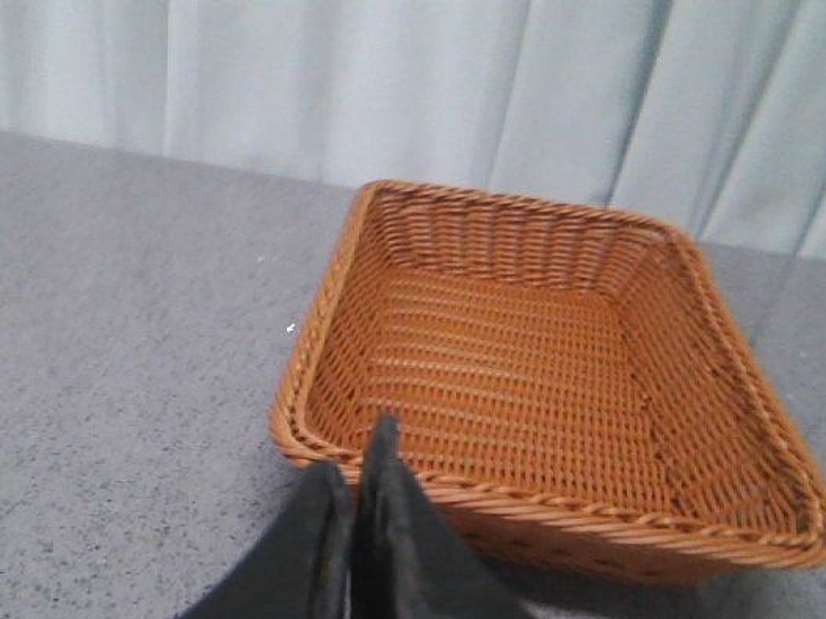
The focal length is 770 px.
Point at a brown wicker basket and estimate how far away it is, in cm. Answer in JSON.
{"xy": [554, 348], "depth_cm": 51.3}
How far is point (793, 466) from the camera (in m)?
0.344
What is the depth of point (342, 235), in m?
0.490
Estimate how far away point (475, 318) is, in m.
0.535
